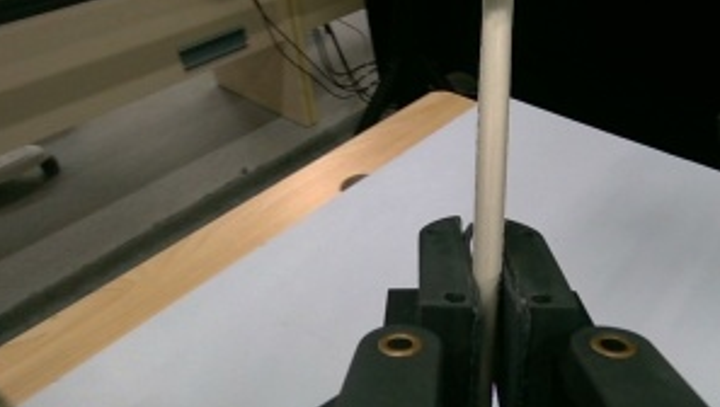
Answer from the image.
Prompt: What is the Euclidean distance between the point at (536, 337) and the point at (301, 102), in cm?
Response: 184.1 centimetres

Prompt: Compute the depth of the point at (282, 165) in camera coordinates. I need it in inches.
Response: 68.2 inches

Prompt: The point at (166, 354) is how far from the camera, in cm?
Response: 44.0 centimetres

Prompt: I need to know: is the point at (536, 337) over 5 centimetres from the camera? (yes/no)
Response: yes

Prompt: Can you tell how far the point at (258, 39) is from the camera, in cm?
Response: 165.5 centimetres

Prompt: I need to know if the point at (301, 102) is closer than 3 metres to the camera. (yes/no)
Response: yes

